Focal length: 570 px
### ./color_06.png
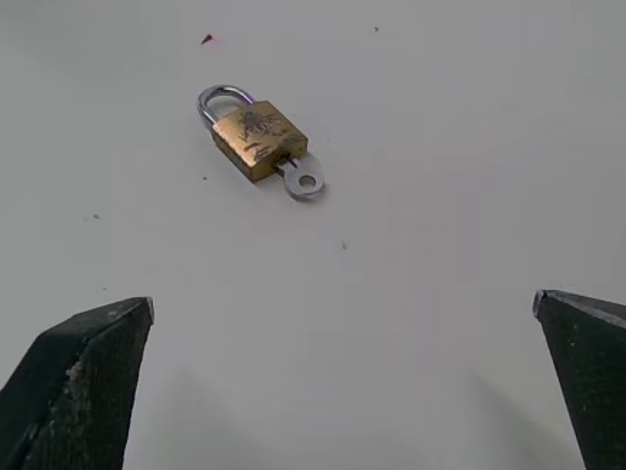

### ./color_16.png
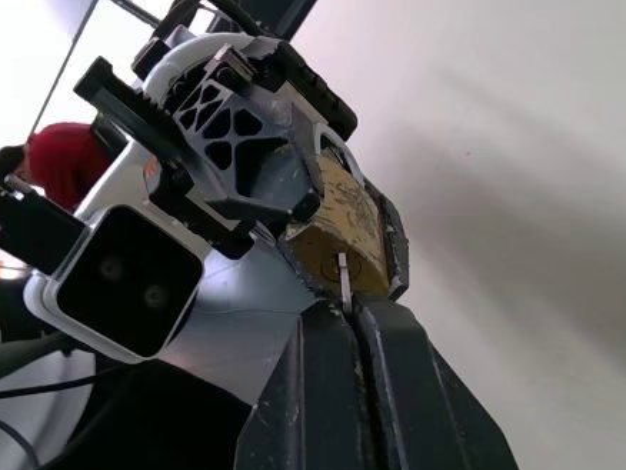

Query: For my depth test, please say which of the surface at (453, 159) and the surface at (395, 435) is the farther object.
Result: The surface at (453, 159)
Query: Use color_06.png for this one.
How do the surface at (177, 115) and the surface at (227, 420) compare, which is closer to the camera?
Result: The surface at (227, 420)
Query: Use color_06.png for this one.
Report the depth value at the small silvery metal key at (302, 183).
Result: 17.4 centimeters
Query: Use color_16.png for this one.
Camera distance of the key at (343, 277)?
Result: 10.6 centimeters
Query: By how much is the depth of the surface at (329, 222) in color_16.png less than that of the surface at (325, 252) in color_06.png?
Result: 5.5 centimeters
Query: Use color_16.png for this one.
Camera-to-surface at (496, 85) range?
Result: 32.6 centimeters
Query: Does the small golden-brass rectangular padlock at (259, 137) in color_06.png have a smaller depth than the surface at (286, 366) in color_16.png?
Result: No
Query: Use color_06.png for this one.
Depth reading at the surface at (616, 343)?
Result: 7.8 centimeters
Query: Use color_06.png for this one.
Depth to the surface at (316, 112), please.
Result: 19.2 centimeters
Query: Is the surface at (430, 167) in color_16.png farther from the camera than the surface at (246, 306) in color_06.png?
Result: Yes
